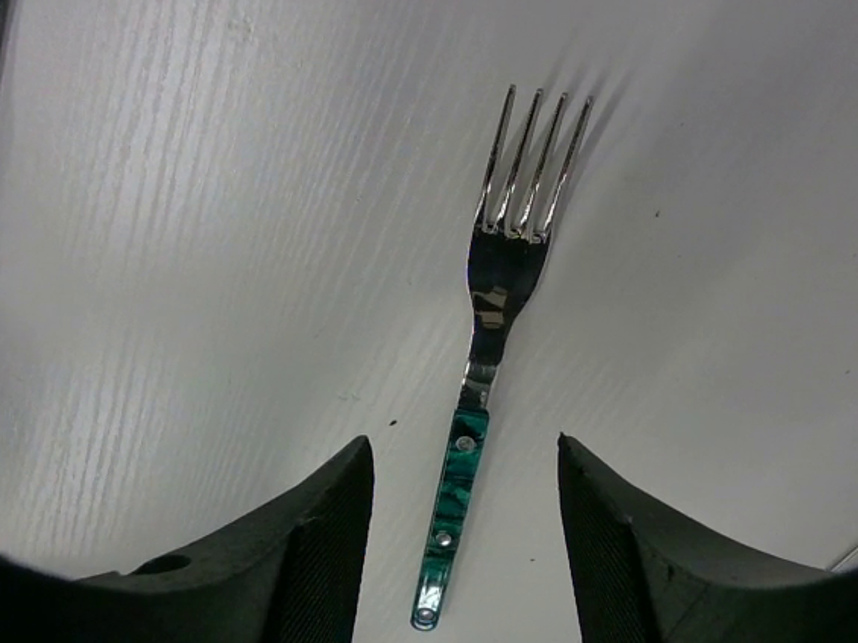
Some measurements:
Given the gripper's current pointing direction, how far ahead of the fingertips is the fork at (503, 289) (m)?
About 0.055 m along the axis.
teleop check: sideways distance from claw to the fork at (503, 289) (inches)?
It comes to 0.5 in right.
